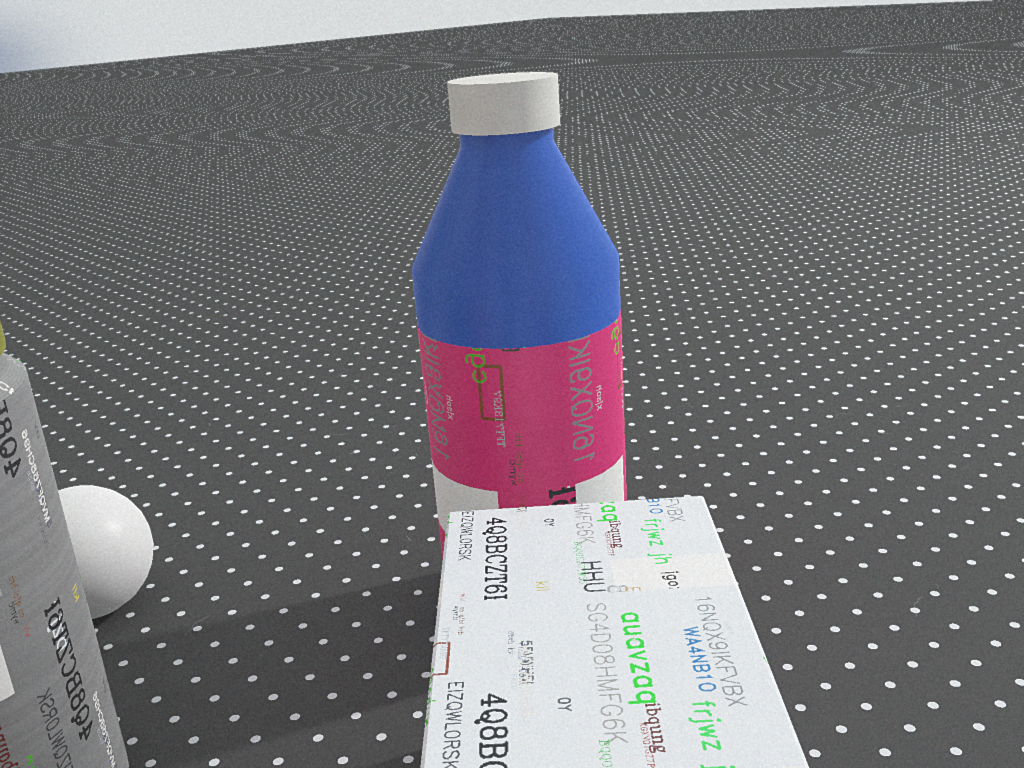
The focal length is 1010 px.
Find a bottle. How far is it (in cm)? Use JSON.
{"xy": [518, 314], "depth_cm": 26.7}
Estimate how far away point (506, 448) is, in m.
0.281
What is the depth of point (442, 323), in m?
0.276
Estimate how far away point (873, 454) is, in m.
0.416
